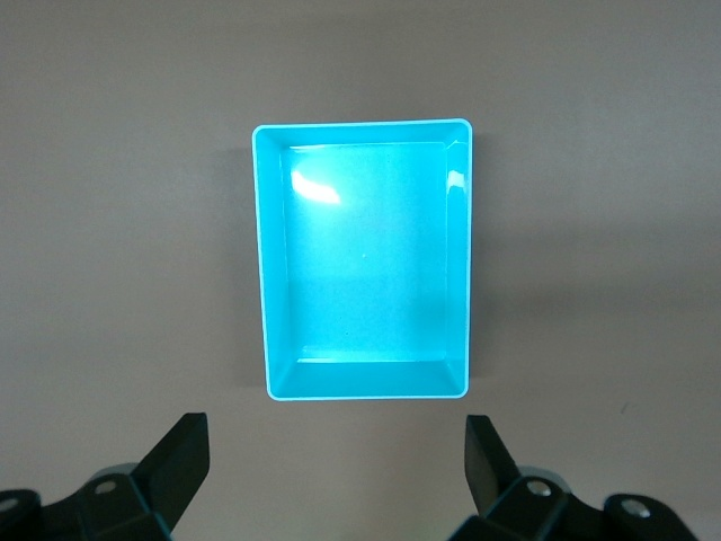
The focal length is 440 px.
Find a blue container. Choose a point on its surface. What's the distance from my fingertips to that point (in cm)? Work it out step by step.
Where the fingertips would meet: at (336, 440), depth ≈ 16.4 cm
Blue container: at (364, 203), depth ≈ 58.5 cm
Ahead = object depth - fingertip depth = 58.5 - 16.4 = 42.1 cm
Right of the fingertips ≈ 1.1 cm
Down from the fingertips ≈ -15.8 cm
Straight-line distance = √(ahead² + right² + down²) = √(42.1² + 1.1² + (-15.8)²) = 45.0 cm
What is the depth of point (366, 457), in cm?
64.7
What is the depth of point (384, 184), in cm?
58.1
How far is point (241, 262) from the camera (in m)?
0.601
